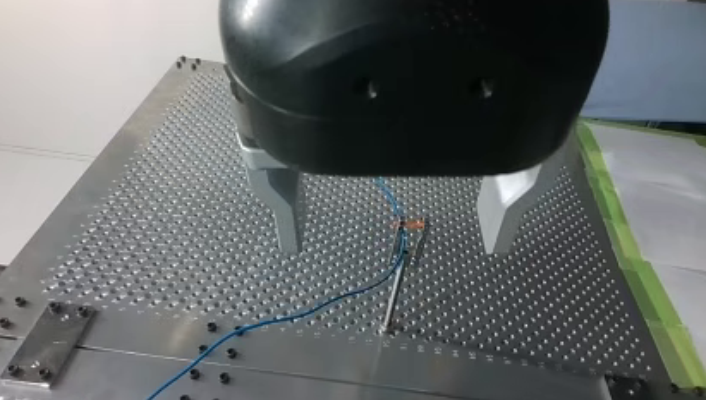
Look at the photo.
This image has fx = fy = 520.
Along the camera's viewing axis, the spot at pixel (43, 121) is 1.796 m out.
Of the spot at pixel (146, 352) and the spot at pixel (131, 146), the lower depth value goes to the spot at pixel (146, 352).
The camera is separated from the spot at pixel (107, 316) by 0.577 m.
